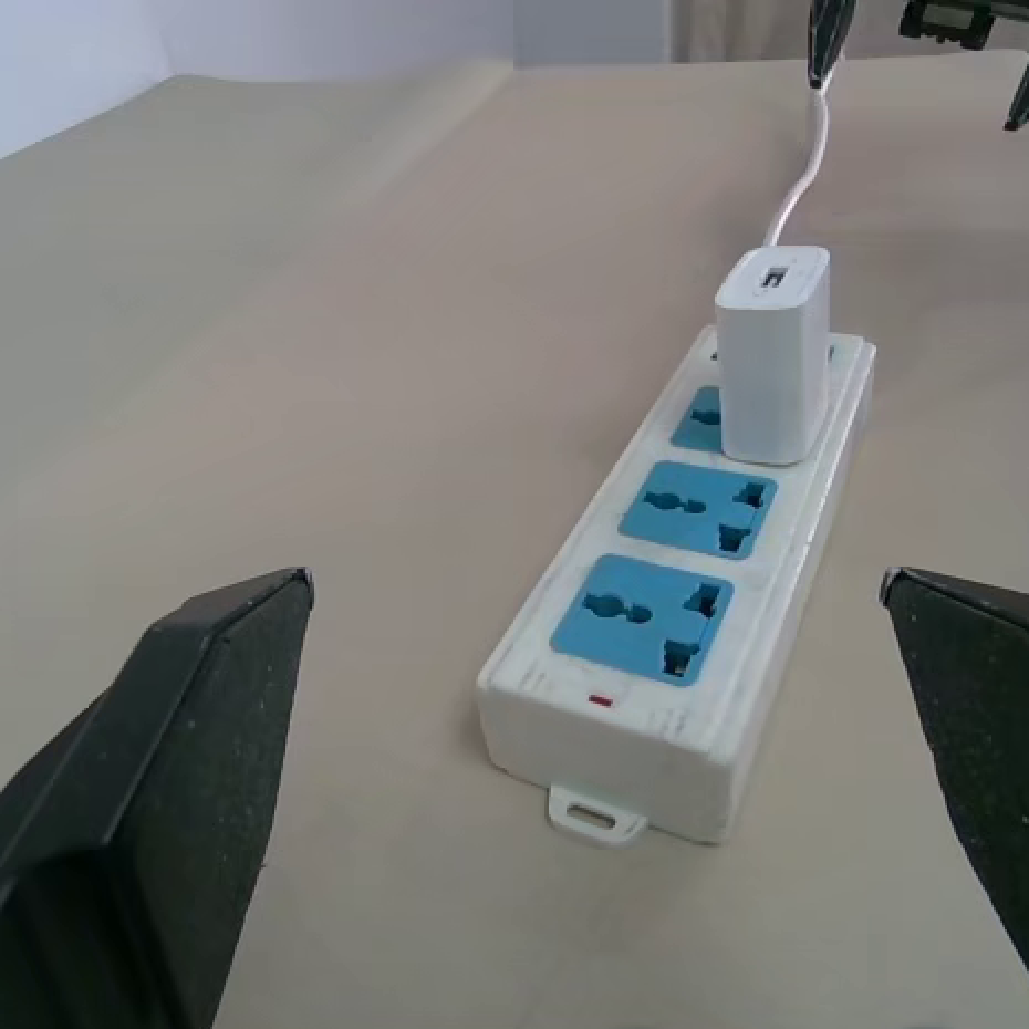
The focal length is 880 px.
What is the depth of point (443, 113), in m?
0.695
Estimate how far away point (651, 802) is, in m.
0.197
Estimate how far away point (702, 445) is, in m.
0.253
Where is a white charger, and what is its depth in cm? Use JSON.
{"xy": [771, 304], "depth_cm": 21.6}
